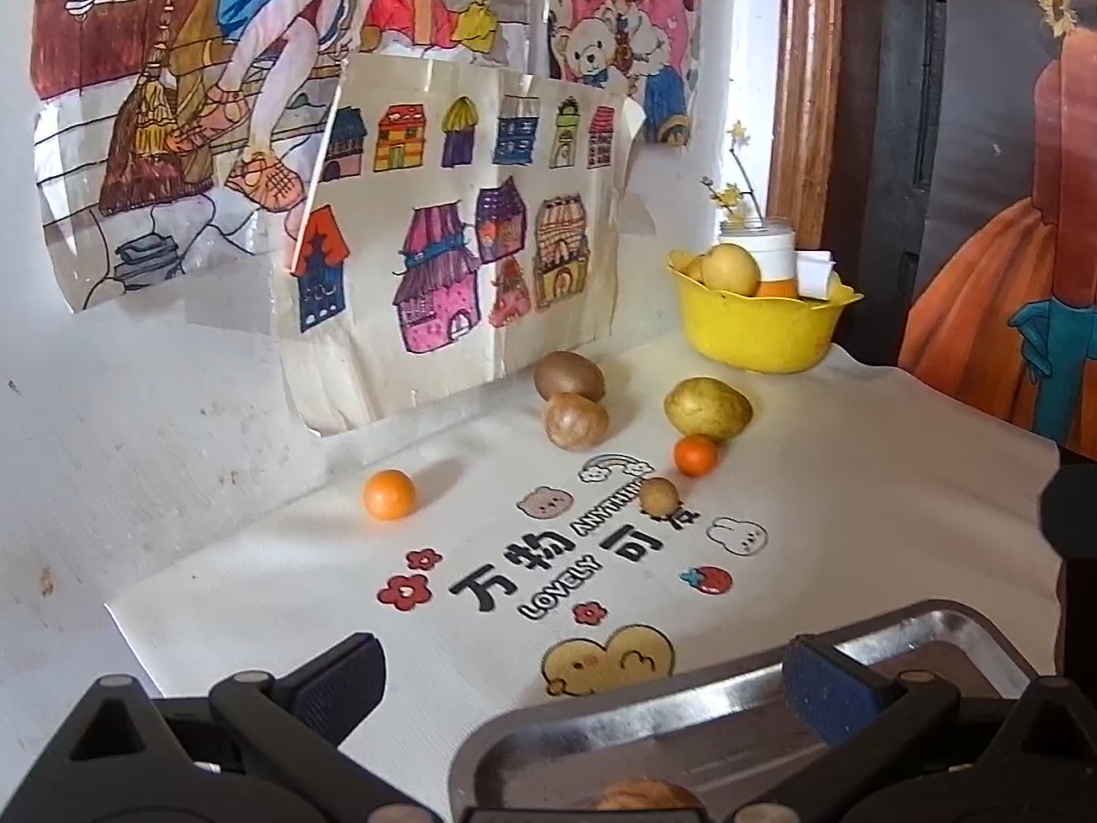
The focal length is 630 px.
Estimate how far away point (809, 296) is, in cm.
65.7
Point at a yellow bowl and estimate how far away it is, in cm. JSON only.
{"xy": [743, 331], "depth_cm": 60.8}
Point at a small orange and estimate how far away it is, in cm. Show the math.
Position in the image: (388, 494)
Edges: (363, 494), (416, 494)
Size in the image = 416 - 363 = 53 px
Real size ≈ 3.6 cm
Distance = focal length × real size / size in the image = 630 × 3.6 / 53 = 42.8 cm
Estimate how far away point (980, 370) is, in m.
0.81
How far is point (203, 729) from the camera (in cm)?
7.8
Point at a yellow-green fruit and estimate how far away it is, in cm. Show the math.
Position in the image: (701, 408)
Edges: (665, 398), (751, 418)
Size in the image = √((751 - 665)² + (418 - 398)²) = 88 px
Real size ≈ 7.4 cm
Distance = focal length × real size / size in the image = 630 × 7.4 / 88 = 53.0 cm
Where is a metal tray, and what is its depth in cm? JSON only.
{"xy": [720, 730], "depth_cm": 27.1}
